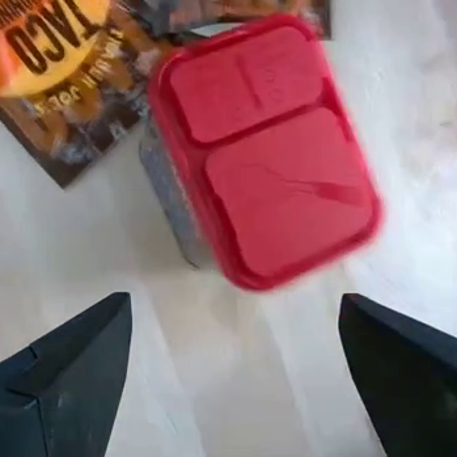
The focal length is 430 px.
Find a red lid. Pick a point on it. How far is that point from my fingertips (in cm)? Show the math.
Where the fingertips would meet: pixel (238, 309), depth ≈ 10.9 cm
Red lid: pixel (261, 144), depth ≈ 11.0 cm
Ahead = object depth − fingertip depth = 11.0 − 10.9 = 0.1 cm
Right of the fingertips ≈ 0.6 cm
Down from the fingertips ≈ -4.3 cm
Straight-line distance = √(ahead² + right² + down²) = √(0.1² + 0.6² + (-4.3)²) = 4.3 cm
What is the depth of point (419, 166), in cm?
20.7
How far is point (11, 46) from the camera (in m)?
0.165
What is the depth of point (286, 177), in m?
0.111
